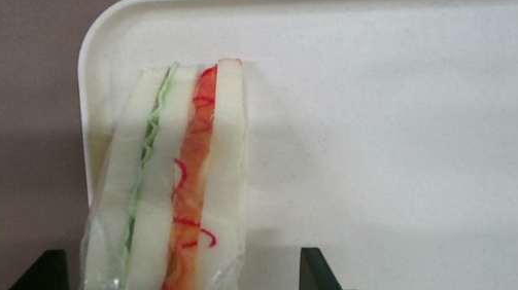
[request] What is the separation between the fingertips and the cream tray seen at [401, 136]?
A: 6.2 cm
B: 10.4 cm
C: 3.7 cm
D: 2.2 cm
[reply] B
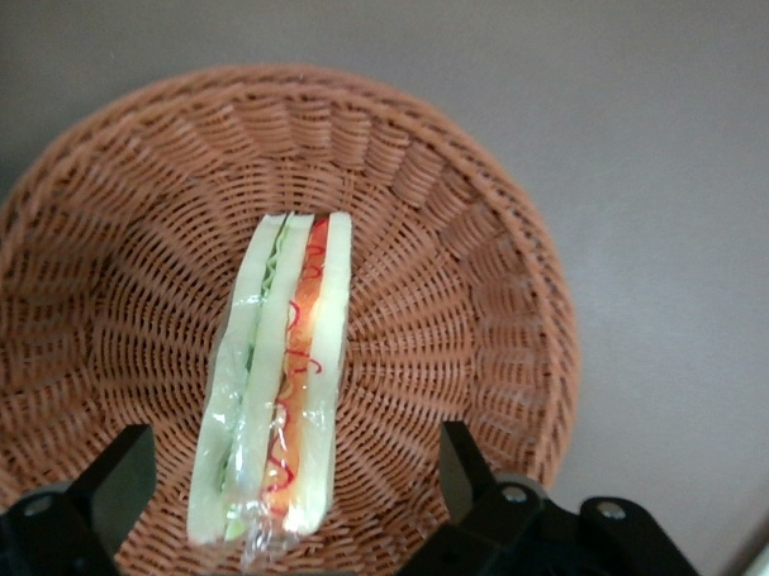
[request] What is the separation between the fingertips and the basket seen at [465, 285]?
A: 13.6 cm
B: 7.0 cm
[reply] A
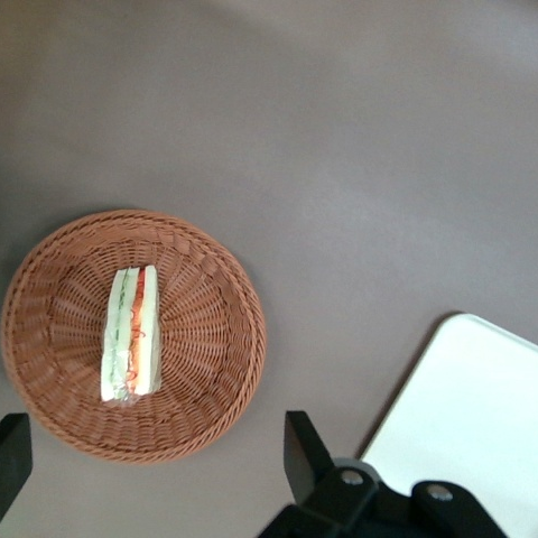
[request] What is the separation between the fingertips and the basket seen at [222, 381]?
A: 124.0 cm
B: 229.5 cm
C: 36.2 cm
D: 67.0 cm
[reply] C
